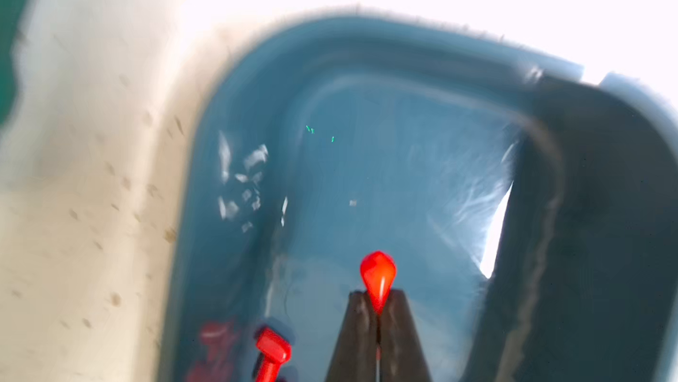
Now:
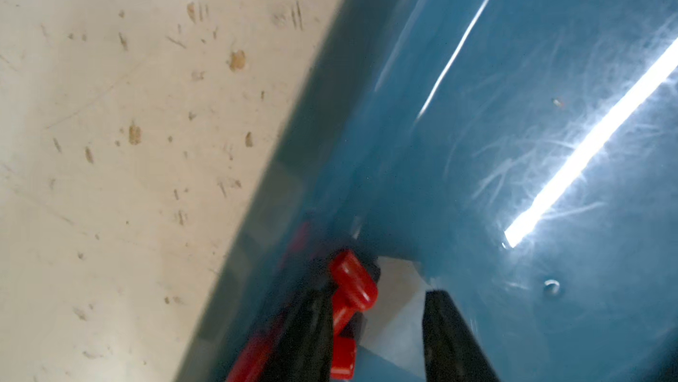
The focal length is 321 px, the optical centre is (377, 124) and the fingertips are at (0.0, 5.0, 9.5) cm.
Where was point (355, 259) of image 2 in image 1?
[271, 332]
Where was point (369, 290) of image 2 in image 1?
[286, 349]
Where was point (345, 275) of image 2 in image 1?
[264, 345]
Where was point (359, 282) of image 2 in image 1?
[278, 347]
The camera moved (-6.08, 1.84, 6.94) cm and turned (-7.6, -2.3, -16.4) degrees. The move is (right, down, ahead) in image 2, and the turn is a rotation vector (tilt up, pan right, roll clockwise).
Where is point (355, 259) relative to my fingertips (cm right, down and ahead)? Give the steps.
In image 1: (271, 332)
Lens distortion: small
Without the rotation = (271, 332) rotated by (7.6, 2.3, 16.4) degrees = (247, 242)
Parallax in x = 247 - 355 = -108 px
Pixels from centre = 247 - 377 = -130 px
Depth = (focal length × move right - pixels from centre × move ahead) / parallax = (321 × (-6.08) - (-130) × 6.94) / (-108) = (-1951.68 - (-902.2)) / (-108) = -1049.48 / (-108) = 9.7 cm
Right of the camera ≈ -0.7 cm
Down from the camera ≈ 3.8 cm
From the fingertips = (right, down, depth) - fingertips = (-0.7, 3.8, 9.7) - (0.0, 5.0, 9.5) = (-0.7, -1.2, 0.2) cm
Between the fingers? maybe
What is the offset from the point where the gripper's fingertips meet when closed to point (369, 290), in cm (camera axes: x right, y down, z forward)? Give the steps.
In image 1: (286, 349)
Lens distortion: small
Without the rotation = (286, 349) rotated by (7.6, 2.3, 16.4) degrees = (257, 260)
Parallax in x = 257 - 369 = -112 px
Pixels from centre = 257 - 377 = -120 px
Depth = (focal length × move right - pixels from centre × move ahead) / parallax = (321 × (-6.08) - (-120) × 6.94) / (-112) = (-1951.68 - (-832.8)) / (-112) = -1118.88 / (-112) = 10.0 cm
Right of the camera ≈ -0.2 cm
Down from the camera ≈ 4.8 cm
From the fingertips = (right, down, depth) - fingertips = (-0.2, 4.8, 10.0) - (0.0, 5.0, 9.5) = (-0.2, -0.2, 0.5) cm
Between the fingers? maybe
